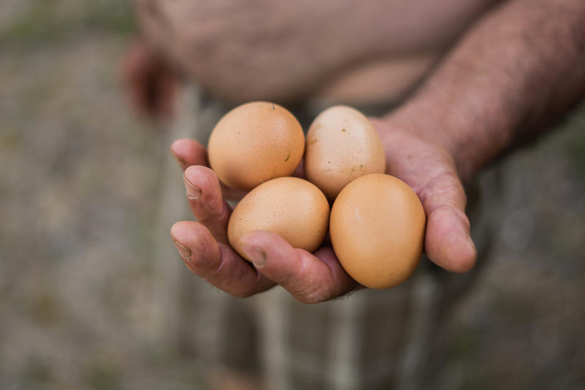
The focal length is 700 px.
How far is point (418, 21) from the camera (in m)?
0.433
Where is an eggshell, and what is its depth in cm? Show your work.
Location: (378, 230)
Edges: (373, 175), (382, 287)
Size in the image = √((382 - 373)² + (287 - 175)²) = 112 px
Real size ≈ 5.4 cm
Distance from the camera = focal length · real size / size in the image = 700 · 5.4 / 112 = 33.8 cm
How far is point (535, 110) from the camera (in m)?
0.421
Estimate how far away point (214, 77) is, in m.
0.481
